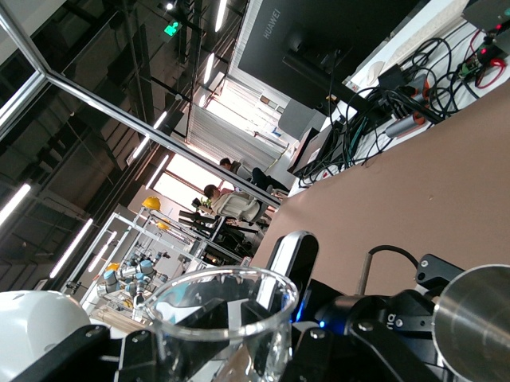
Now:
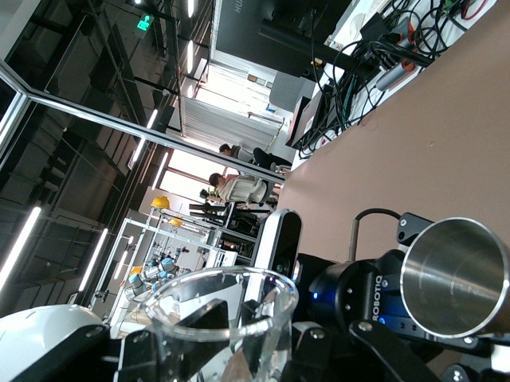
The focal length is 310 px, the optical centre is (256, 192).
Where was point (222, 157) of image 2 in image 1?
[222, 170]
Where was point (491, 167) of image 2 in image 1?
[485, 231]
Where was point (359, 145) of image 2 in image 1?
[360, 185]
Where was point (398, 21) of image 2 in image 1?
[415, 76]
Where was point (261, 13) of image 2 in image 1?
[288, 44]
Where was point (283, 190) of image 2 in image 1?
[277, 214]
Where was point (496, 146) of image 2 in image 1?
[492, 212]
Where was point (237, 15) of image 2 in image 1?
[264, 40]
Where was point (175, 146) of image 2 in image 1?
[177, 150]
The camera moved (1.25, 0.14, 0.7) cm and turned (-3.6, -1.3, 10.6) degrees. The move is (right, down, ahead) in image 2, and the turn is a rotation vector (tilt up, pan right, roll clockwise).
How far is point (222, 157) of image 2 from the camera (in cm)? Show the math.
In image 1: (222, 170)
Lens distortion: small
Corrected for the turn = (222, 170) rotated by (3.6, 1.3, -10.6) degrees = (224, 157)
Parallax in x = 224 - 222 = 2 px, too small to triangulate
Estimated depth: about 136.4 cm
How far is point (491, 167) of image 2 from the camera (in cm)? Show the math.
In image 1: (485, 231)
Lens distortion: small
Corrected for the turn = (485, 231) rotated by (3.6, 1.3, -10.6) degrees = (497, 168)
Parallax in x = 497 - 491 = 6 px, too small to triangulate
Estimated depth: about 35.9 cm
